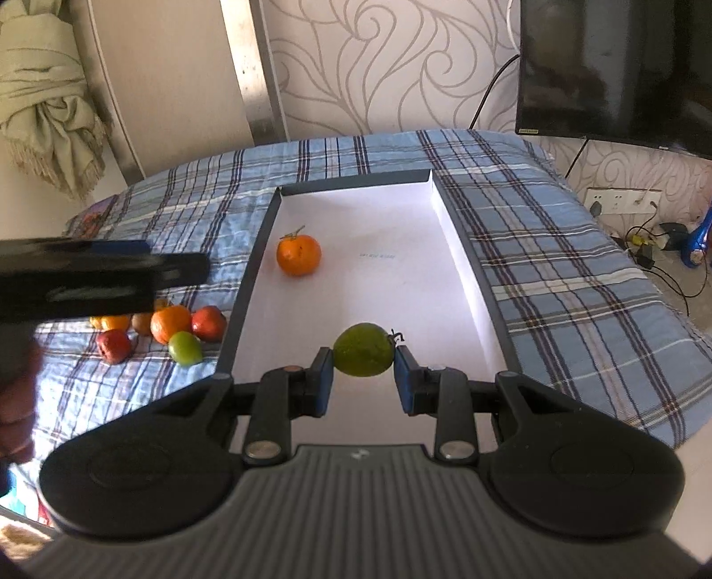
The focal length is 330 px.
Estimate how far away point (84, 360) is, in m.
0.24
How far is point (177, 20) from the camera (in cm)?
38.2
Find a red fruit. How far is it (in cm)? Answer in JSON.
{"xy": [208, 324], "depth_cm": 23.7}
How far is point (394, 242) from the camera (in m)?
0.31
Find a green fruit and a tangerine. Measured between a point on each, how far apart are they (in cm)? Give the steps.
Green fruit: at (364, 350), depth ≈ 13.8 cm
Tangerine: at (297, 252), depth ≈ 26.9 cm
Offset across the image ≈ 7.4 cm
Depth offset = 26.9 - 13.8 = 13.1 cm
Distance = √(offset across the image² + depth offset²) = √(7.4² + 13.1²) = 15.0 cm
